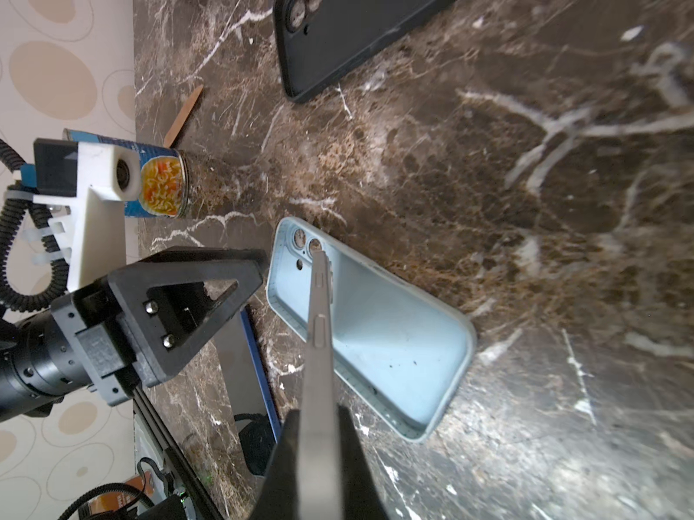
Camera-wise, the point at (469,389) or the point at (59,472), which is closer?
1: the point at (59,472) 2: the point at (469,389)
2
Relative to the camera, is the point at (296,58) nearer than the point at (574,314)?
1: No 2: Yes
1
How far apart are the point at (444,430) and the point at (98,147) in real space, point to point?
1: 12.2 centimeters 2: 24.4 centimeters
2
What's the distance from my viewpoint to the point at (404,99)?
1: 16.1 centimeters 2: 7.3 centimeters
1
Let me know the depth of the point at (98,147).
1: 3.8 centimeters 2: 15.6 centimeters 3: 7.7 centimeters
2
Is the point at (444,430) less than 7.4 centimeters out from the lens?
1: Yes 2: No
2
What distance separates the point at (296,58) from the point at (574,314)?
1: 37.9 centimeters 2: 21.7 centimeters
2
